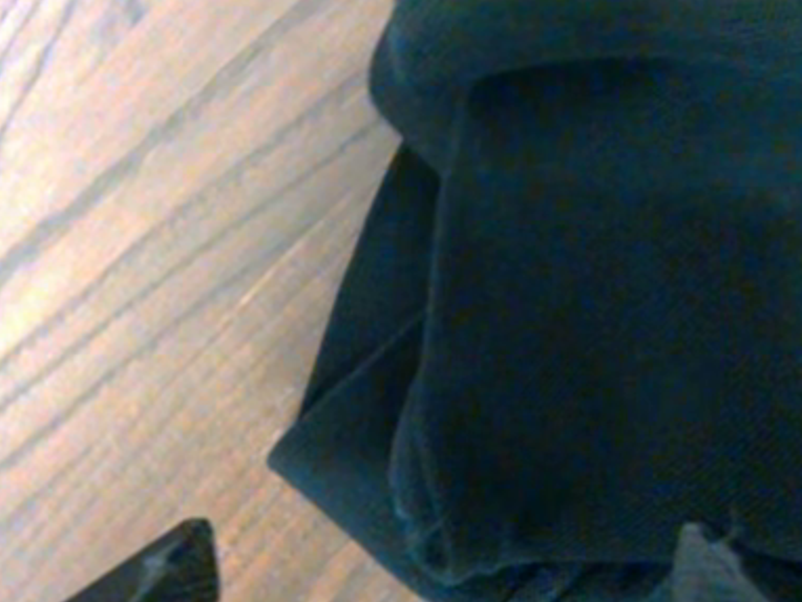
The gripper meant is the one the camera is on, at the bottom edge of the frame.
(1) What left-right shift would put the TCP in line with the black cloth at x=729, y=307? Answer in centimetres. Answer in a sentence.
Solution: Compared with the fingertips, the black cloth at x=729, y=307 sits off to the side by 5.5 cm to the right.
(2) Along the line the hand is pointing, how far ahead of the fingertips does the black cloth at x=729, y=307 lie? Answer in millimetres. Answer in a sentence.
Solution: The axial distance from the jaws to the black cloth at x=729, y=307 is 51 mm.
